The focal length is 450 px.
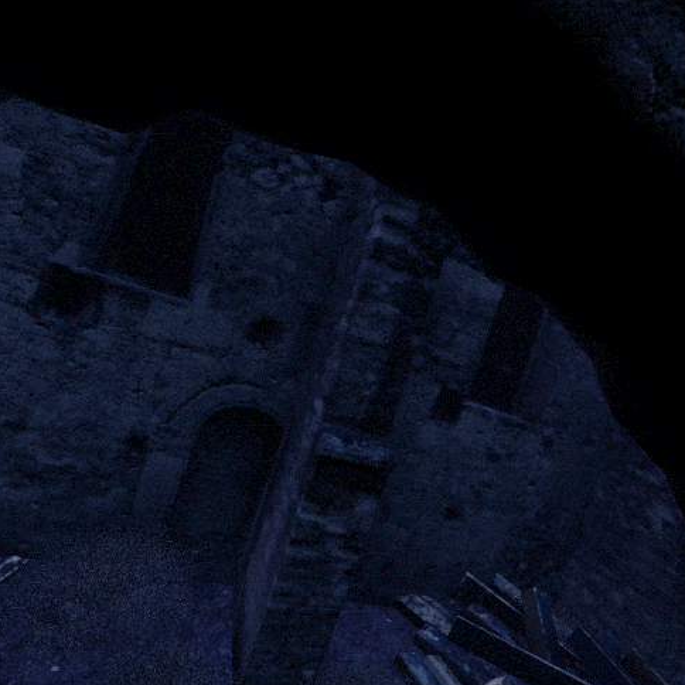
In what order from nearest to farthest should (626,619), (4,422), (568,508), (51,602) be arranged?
1. (51,602)
2. (4,422)
3. (626,619)
4. (568,508)

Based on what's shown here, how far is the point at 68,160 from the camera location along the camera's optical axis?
4.12 m

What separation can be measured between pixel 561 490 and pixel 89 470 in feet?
18.4

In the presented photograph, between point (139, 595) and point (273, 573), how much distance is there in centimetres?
138

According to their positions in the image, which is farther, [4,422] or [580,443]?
[580,443]

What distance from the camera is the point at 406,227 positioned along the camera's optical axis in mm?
3718

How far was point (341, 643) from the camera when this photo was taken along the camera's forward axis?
471cm

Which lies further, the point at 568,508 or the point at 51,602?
the point at 568,508

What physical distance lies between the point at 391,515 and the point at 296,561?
6.86 ft

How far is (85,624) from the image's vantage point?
12.0 feet

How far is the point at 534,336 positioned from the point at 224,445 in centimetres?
415

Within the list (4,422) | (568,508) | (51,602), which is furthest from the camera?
(568,508)

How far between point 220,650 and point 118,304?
329 centimetres

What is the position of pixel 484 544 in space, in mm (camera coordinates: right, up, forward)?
(1833, -2584, 5784)

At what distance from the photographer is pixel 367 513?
144 inches

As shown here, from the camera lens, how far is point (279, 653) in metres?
3.67

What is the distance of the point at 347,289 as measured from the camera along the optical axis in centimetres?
412

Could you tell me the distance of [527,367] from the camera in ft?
19.8

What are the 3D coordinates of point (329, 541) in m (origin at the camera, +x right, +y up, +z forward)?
(-0.10, -1.57, 3.62)

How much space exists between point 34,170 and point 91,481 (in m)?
2.93

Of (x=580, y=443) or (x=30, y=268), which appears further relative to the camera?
(x=580, y=443)

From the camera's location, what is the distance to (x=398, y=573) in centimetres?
554

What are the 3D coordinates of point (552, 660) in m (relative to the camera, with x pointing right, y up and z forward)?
(2.24, -3.37, 4.78)
